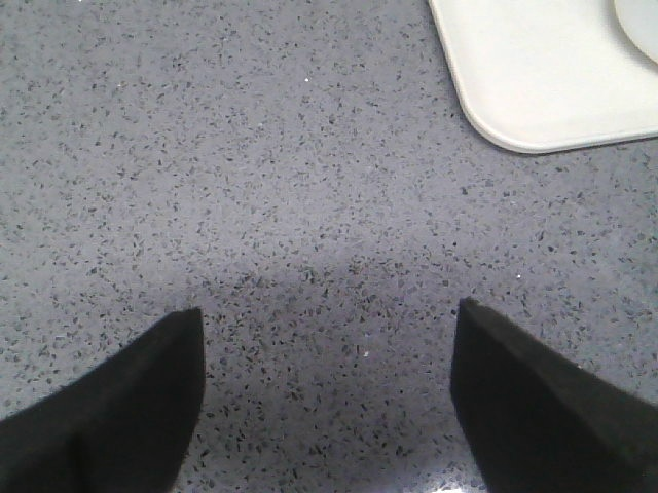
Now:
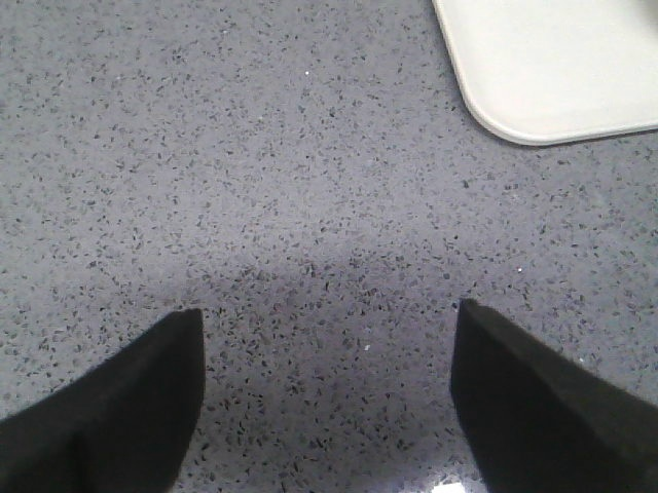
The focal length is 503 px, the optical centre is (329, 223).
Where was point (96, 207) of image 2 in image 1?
[96, 214]
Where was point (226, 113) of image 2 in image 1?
[226, 120]
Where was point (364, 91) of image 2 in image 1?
[363, 99]
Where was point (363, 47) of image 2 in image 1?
[362, 55]
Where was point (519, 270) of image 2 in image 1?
[518, 277]
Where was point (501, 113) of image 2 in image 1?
[499, 120]
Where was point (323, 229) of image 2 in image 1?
[322, 236]
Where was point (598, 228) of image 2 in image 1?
[597, 235]
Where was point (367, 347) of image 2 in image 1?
[366, 354]
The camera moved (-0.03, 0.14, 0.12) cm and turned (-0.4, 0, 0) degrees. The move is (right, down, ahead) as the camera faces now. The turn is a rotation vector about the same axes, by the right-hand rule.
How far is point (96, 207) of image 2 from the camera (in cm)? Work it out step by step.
In image 1: (96, 214)
Lens distortion: small
With the camera's turn undone = (96, 214) rotated by (0.4, 0, 0) degrees = (96, 210)
Parallax in y = 210 - 207 = 3 px, too small to triangulate
Depth by eye ≈ 23.2 cm
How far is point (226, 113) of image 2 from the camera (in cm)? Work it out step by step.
In image 1: (226, 120)
Lens distortion: small
With the camera's turn undone = (226, 120) rotated by (0.4, 0, 0) degrees = (226, 116)
Parallax in y = 116 - 113 = 3 px, too small to triangulate
Depth by eye ≈ 25.3 cm
